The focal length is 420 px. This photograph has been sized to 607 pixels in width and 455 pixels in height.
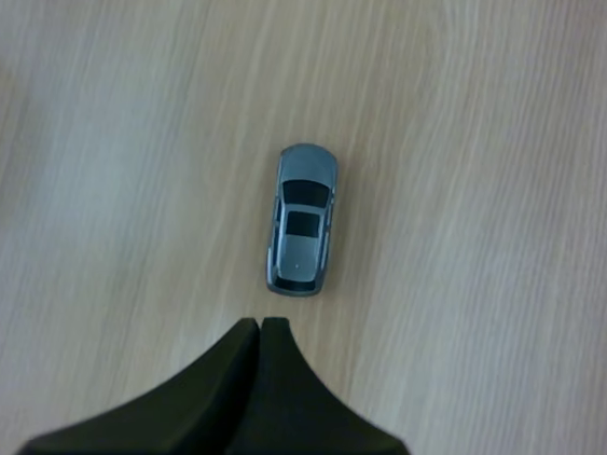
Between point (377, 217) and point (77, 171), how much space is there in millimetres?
143

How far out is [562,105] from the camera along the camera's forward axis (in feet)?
0.646

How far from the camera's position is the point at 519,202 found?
19.6 centimetres

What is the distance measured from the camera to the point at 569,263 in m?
0.196

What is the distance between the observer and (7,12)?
198 millimetres

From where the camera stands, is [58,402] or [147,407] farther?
[58,402]

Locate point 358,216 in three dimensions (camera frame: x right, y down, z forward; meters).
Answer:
(0.026, -0.005, 0.196)

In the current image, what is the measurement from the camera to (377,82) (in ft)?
0.647

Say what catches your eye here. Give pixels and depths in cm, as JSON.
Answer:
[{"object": "car", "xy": [304, 219], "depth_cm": 17.8}]

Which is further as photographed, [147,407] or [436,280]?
[436,280]

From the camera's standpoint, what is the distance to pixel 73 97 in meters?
0.197

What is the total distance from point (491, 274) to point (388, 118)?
0.290 ft

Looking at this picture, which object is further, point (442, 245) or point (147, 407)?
point (442, 245)

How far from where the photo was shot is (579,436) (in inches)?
7.66

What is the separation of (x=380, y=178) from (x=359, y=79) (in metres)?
0.048

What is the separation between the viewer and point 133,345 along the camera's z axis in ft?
0.640

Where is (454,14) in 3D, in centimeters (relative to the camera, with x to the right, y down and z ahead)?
(7.3, -10.3, 19.7)

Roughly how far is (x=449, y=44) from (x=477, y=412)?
175mm
